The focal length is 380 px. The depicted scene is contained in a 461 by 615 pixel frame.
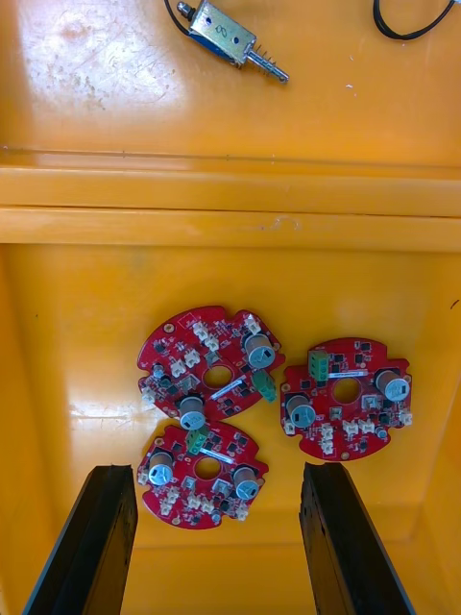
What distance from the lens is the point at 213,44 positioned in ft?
0.580

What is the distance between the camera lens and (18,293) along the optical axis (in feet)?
0.748

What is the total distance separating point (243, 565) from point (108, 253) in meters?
0.271

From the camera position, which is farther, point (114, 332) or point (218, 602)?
point (218, 602)

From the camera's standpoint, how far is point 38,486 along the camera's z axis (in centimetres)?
27.1

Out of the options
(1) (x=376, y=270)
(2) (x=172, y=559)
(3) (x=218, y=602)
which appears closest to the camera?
(1) (x=376, y=270)

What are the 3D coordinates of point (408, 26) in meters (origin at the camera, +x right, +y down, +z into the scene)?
(0.095, -0.138, 0.189)

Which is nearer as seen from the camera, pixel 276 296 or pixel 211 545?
pixel 276 296

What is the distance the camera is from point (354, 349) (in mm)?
250

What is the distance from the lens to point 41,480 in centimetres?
27.5

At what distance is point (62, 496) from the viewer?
0.290 metres

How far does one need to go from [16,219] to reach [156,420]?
169 millimetres

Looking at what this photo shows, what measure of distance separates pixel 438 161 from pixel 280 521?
0.287 meters

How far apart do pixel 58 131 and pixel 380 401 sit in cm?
25.9

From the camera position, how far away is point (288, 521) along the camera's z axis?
1.009 feet

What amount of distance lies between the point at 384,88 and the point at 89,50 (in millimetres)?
154

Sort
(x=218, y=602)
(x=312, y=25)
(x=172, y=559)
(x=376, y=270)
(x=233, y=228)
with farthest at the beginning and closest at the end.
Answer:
1. (x=172, y=559)
2. (x=218, y=602)
3. (x=376, y=270)
4. (x=312, y=25)
5. (x=233, y=228)

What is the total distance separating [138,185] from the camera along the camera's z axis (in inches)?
5.86

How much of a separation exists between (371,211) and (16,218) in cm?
14.5

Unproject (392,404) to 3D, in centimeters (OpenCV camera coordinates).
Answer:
(11.7, 7.2, 25.7)

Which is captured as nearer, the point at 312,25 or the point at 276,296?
the point at 312,25

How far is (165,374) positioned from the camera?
24.0 centimetres

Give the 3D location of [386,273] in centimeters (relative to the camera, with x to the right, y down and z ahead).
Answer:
(10.3, -1.6, 23.5)
